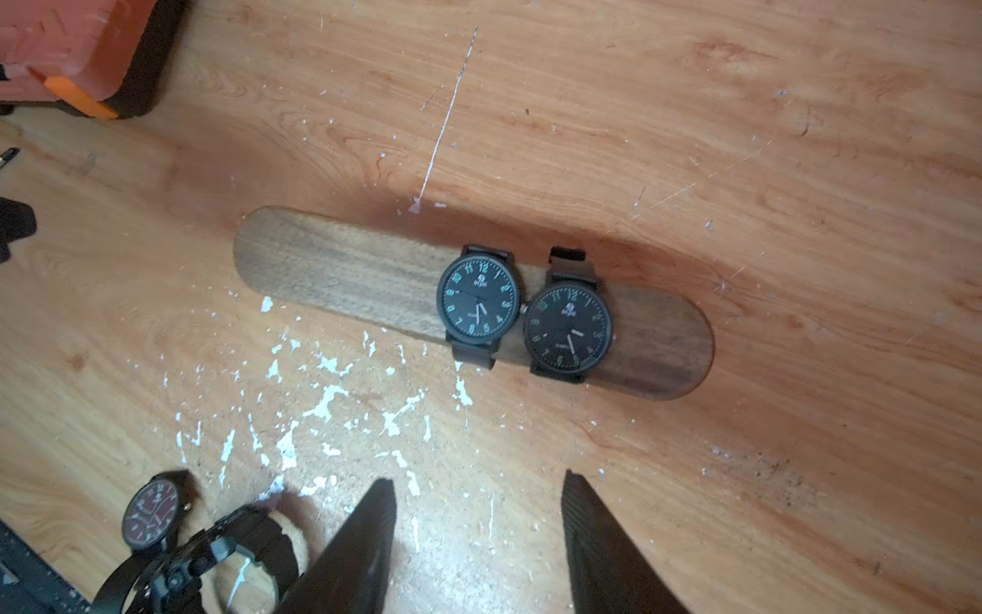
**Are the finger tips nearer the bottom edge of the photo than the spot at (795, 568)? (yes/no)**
no

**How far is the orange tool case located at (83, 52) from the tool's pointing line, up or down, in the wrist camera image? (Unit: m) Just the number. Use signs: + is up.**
0.124

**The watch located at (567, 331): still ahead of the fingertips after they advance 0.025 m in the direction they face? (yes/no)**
yes

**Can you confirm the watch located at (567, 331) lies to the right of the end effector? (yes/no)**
yes

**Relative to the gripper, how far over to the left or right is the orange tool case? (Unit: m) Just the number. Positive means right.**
-0.272

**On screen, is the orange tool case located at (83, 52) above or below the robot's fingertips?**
above

